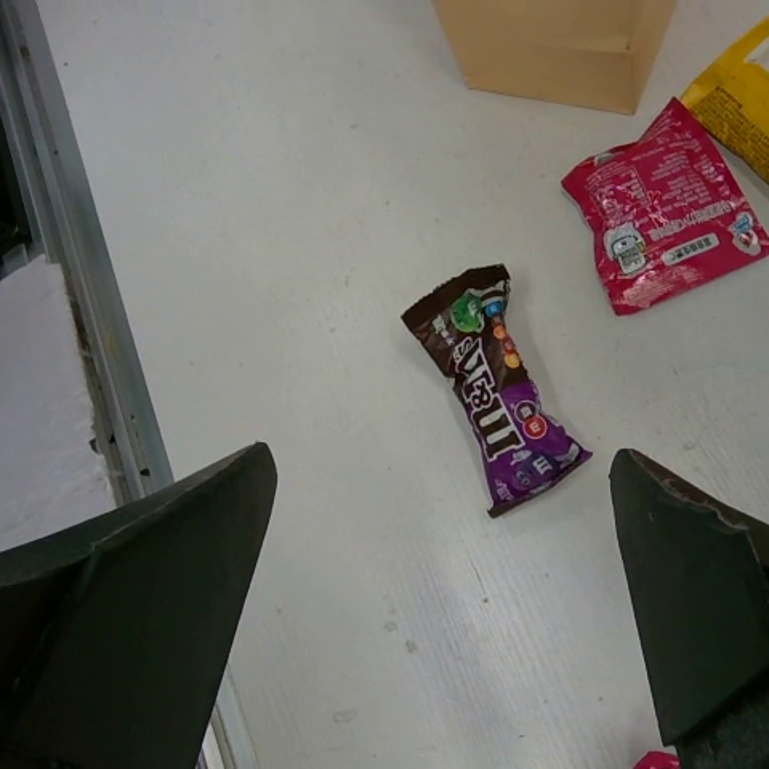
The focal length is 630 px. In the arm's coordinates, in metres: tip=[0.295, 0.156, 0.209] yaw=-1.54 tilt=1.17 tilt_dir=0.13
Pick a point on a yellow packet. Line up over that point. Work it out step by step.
Yellow packet: at (764, 100)
Where the gripper would land: (543, 522)
Gap right in the image ~ 0.126 m
Gap up in the image ~ 0.211 m
Image right, in the arm's axes = (cos(yaw), sin(yaw)) = (cos(-1.54), sin(-1.54)) = (0.031, -1.000)
Image up, in the arm's axes = (-sin(yaw), cos(yaw)) = (1.000, 0.031)
Move = gap right * image right + gap up * image up = 0.126 * (0.031, -1.000) + 0.211 * (1.000, 0.031) = (0.215, -0.119) m
Target = tip + move = (0.295, 0.156) + (0.215, -0.119) = (0.510, 0.037) m
Length of the move = sqrt(0.215**2 + (-0.119)**2) = 0.246 m
Lined up to begin with (within 0.02 m)? 0.246 >= 0.02, so no
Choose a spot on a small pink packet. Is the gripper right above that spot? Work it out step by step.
Small pink packet: at (672, 220)
Where the gripper would land: (543, 522)
Gap right in the image ~ 0.076 m
Gap up in the image ~ 0.158 m
Image right, in the arm's axes = (cos(yaw), sin(yaw)) = (cos(-1.54), sin(-1.54)) = (0.031, -1.000)
Image up, in the arm's axes = (-sin(yaw), cos(yaw)) = (1.000, 0.031)
Move = gap right * image right + gap up * image up = 0.076 * (0.031, -1.000) + 0.158 * (1.000, 0.031) = (0.160, -0.071) m
Target = tip + move = (0.295, 0.156) + (0.160, -0.071) = (0.455, 0.085) m
Length of the move = sqrt(0.160**2 + (-0.071)**2) = 0.175 m
Lined up (within 0.02 m)? 0.175 >= 0.02, so no
